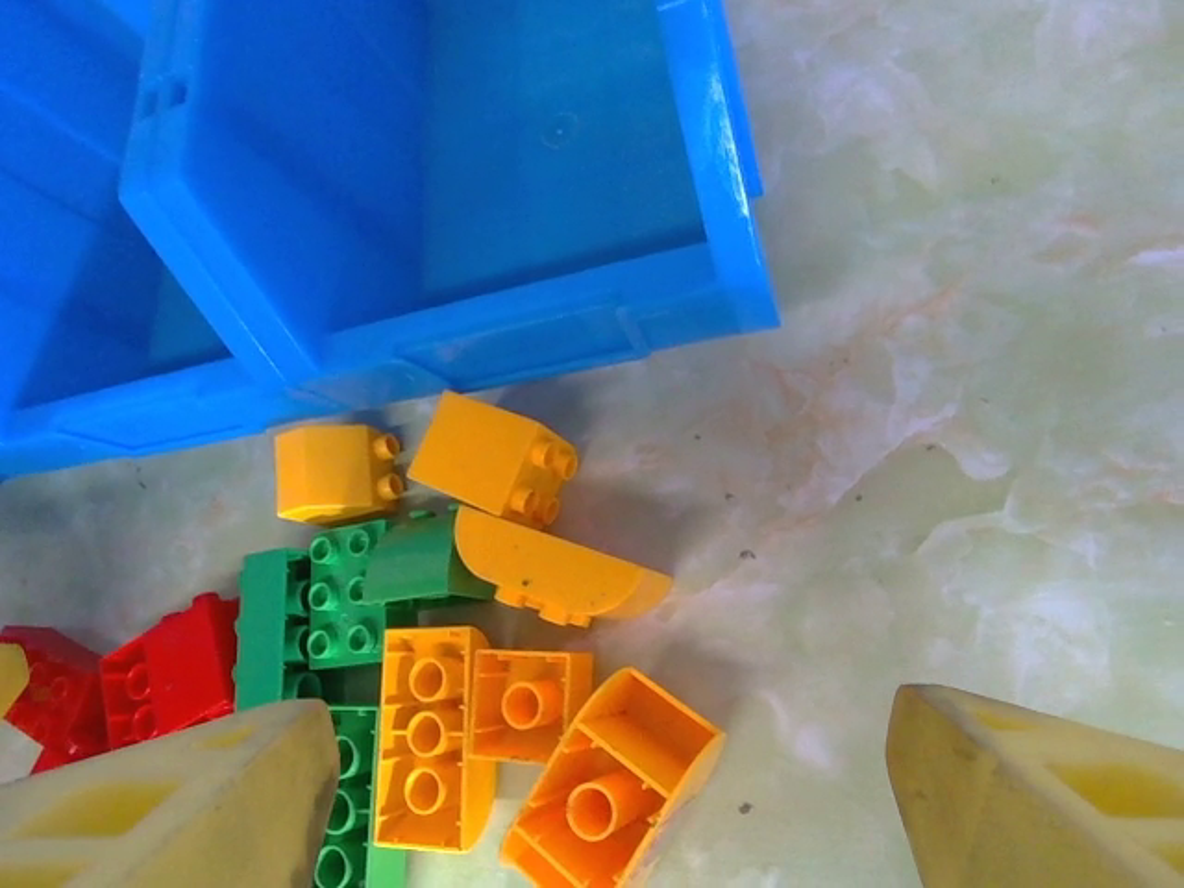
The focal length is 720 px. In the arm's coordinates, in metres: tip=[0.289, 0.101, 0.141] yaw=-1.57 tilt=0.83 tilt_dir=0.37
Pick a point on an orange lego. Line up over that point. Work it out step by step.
Orange lego: at (639, 753)
Spot straight below the gripper: (775, 700)
Error right in the image: about -0.031 m
Error up in the image: about -0.012 m
Image right, in the arm's axes = (cos(yaw), sin(yaw)) = (cos(-1.57), sin(-1.57)) = (0.001, -1.000)
Image up, in the arm's axes = (-sin(yaw), cos(yaw)) = (1.000, 0.001)
Move = error right * image right + error up * image up = -0.031 * (0.001, -1.000) + (-0.012) * (1.000, 0.001) = (-0.012, 0.031) m
New position = tip + move = (0.289, 0.101) + (-0.012, 0.031) = (0.277, 0.132) m
Distance to move = sqrt((-0.012)^2 + 0.031^2) = 0.033 m
Lined up to begin with (within 0.02 m)? 0.033 >= 0.02, so no
